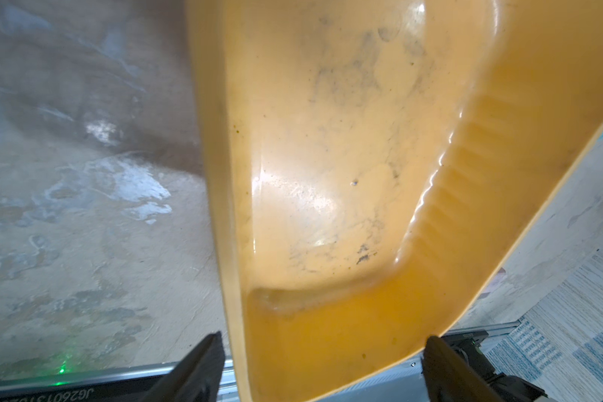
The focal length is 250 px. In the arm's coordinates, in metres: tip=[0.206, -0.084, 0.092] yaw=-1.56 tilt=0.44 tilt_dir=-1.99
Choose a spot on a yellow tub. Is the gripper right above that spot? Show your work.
Yellow tub: pixel (404, 113)
Where the gripper would land: (278, 220)
Offset right in the picture ≈ 0.078 m
Offset up in the picture ≈ 0.050 m
Picture right, in the arm's axes = (cos(yaw), sin(yaw)) = (cos(-1.56), sin(-1.56)) = (0.011, -1.000)
Picture up, in the arm's axes = (-sin(yaw), cos(yaw)) = (1.000, 0.011)
Move = offset right × picture right + offset up × picture up = 0.078 × (0.011, -1.000) + 0.050 × (1.000, 0.011) = (0.051, -0.077) m
Goal = tip + move = (0.206, -0.084) + (0.051, -0.077) = (0.257, -0.161) m
Length of the move = √(0.051² + (-0.077)²) = 0.092 m
Lined up (within 0.02 m)? 0.092 ≥ 0.02, so no
